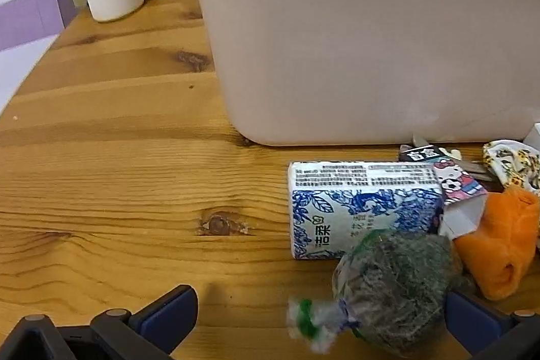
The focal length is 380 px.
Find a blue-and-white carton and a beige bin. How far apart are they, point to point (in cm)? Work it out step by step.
Blue-and-white carton: pixel (340, 200), depth: about 15.7 cm
Beige bin: pixel (360, 22), depth: about 14.6 cm
Offset across the image: about 7.5 cm
Depth offset = 15.7 - 14.6 = 1.1 cm
Distance = sqrt(offset across the image^2 + depth offset^2) = sqrt(7.5^2 + 1.1^2) = 7.6 cm
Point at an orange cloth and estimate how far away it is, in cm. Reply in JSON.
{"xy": [498, 253], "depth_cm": 16.2}
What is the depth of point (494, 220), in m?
0.18
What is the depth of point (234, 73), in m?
0.17
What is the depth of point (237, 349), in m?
0.16
